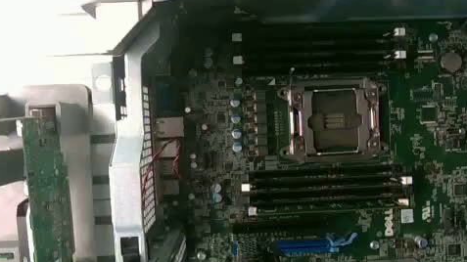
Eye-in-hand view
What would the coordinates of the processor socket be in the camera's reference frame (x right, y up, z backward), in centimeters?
(8.7, 2.0, -35.9)
